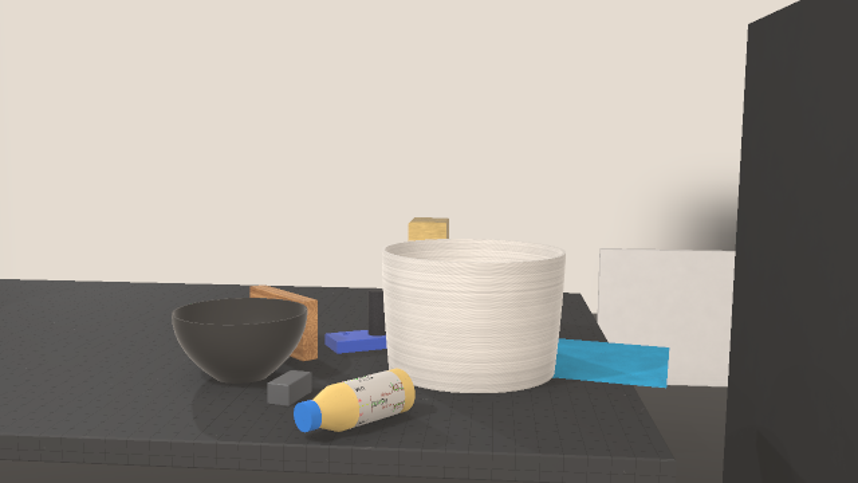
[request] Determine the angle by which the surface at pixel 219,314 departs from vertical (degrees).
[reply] 14
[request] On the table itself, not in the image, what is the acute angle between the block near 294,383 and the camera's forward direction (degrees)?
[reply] 18
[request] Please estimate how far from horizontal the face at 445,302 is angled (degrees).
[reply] 87
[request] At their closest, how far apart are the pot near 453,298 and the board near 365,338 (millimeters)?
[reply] 37
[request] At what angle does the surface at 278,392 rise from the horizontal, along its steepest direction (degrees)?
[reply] 89
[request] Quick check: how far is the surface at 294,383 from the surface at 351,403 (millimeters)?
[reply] 129
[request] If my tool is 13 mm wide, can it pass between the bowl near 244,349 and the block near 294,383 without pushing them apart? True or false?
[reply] true
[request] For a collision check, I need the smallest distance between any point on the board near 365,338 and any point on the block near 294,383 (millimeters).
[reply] 177
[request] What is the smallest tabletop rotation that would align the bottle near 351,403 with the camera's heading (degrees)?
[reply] 45
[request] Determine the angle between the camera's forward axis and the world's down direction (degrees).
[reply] 83
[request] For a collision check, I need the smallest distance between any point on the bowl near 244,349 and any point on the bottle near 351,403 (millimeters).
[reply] 139
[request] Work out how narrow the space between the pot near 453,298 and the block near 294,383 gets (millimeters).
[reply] 114
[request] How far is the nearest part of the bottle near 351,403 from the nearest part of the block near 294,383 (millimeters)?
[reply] 74
